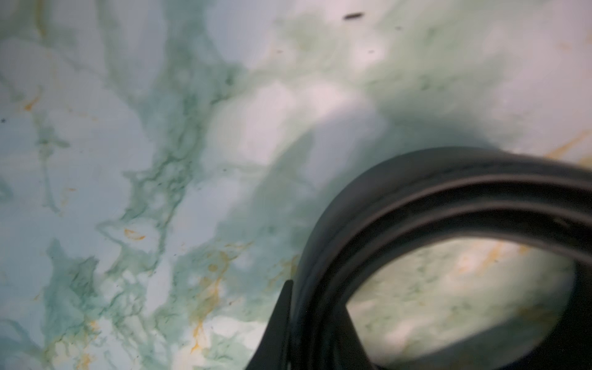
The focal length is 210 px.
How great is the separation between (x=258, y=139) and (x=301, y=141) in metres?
0.02

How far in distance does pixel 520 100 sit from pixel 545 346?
0.10 meters

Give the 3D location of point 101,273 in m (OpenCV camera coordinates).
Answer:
(-0.116, 0.053, 0.117)

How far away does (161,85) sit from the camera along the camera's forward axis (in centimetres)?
8.0

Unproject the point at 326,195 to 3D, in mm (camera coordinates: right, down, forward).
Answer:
(8, 8, 82)

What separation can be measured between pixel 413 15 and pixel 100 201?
0.495ft

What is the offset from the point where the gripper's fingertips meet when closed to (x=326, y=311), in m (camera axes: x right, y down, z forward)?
(0.006, -0.010, -0.030)

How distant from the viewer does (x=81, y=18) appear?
78 millimetres

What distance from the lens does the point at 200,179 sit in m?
0.09

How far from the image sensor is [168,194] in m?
0.09

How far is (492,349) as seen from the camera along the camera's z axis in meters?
0.09

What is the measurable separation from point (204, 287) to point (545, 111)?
151mm

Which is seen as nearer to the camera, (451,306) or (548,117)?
(548,117)

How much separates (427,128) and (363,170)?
0.080ft

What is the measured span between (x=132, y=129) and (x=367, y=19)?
0.327 feet

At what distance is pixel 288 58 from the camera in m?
0.07

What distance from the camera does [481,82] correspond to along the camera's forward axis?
0.06m

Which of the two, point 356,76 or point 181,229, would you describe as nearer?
point 356,76

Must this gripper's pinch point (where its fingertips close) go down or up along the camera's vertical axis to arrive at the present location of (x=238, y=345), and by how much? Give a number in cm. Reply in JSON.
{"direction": "down", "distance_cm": 3.9}

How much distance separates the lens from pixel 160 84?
3.16 inches

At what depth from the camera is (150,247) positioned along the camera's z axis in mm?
105

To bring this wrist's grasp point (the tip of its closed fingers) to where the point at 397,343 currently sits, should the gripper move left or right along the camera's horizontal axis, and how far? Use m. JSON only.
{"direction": "right", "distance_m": 0.042}

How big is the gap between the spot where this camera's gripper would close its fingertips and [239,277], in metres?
0.03

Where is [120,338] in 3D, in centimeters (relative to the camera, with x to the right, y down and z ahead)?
(-11.8, 9.8, 13.2)
